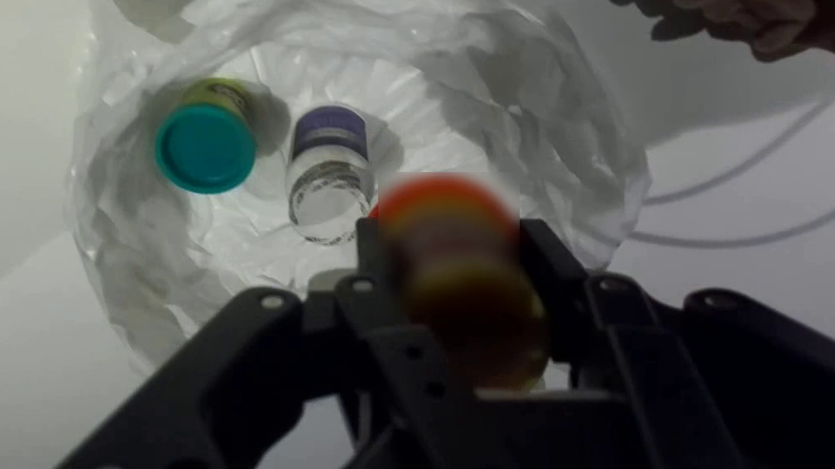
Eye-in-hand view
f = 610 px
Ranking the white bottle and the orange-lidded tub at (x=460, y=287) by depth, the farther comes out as the white bottle.
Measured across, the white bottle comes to 42 millimeters.
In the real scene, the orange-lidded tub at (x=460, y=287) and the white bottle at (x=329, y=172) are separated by 161 millimeters, point to point.
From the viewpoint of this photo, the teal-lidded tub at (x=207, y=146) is 307 millimeters away.
